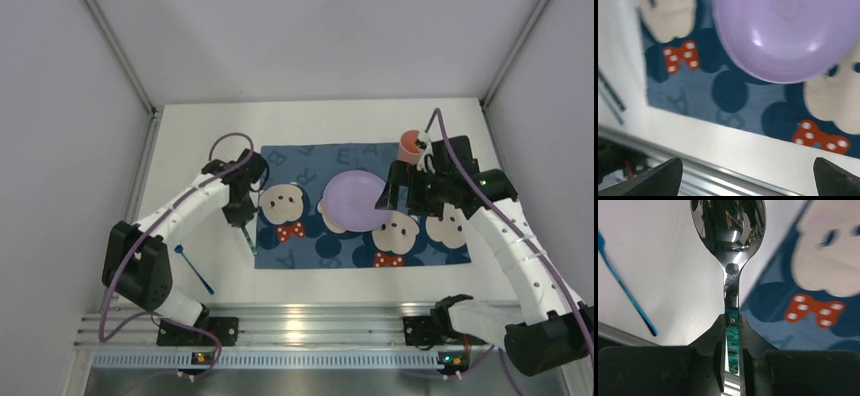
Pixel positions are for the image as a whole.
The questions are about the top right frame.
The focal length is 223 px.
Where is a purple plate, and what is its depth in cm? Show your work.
Pixel: (792, 27)
Edge pixels: (719, 38), (856, 38)
Span in the image = 856 - 719 = 137 px
Physical span ≈ 18.3 cm
Depth = focal length × physical span / span in the image = 223 × 18.3 / 137 = 29.8 cm
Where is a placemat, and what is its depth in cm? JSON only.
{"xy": [741, 100], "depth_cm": 36.5}
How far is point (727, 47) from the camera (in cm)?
31.8
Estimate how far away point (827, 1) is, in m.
0.263
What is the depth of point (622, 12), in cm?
42.4
